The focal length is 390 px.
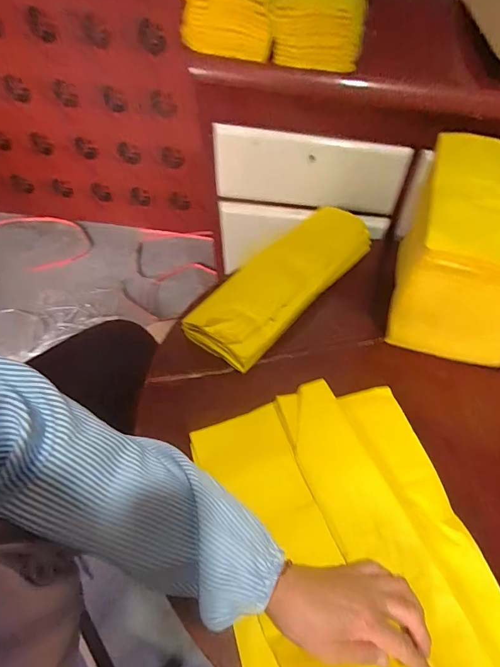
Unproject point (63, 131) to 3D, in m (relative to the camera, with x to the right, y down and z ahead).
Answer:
(-0.561, -0.602, 1.352)

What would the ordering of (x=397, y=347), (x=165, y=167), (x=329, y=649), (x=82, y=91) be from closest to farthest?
(x=329, y=649) < (x=397, y=347) < (x=82, y=91) < (x=165, y=167)

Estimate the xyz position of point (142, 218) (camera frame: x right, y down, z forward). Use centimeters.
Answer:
(-38.3, -40.4, 154.1)

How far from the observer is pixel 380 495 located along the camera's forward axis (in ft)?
1.389

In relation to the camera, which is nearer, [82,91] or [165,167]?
[82,91]

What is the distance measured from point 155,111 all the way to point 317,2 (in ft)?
2.626

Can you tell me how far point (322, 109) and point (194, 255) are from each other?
957 mm

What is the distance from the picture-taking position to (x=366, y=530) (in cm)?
39.9

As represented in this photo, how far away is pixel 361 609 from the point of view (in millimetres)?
303

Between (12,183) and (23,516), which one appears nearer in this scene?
(23,516)

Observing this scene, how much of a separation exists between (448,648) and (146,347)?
0.513 metres

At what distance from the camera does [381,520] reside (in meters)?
0.405

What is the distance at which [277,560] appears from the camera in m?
0.320

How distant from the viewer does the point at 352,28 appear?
1.864 ft

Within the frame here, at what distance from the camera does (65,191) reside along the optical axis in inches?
60.30

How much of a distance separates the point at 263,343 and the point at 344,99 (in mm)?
401

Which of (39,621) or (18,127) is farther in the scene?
(18,127)

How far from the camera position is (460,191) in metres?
0.494

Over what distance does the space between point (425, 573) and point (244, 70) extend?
72.0 cm

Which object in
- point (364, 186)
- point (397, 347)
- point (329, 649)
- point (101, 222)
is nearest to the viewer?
point (329, 649)

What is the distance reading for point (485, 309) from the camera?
475 millimetres

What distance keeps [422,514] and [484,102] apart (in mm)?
611

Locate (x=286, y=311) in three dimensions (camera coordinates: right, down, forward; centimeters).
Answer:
(5.7, -2.8, 58.2)
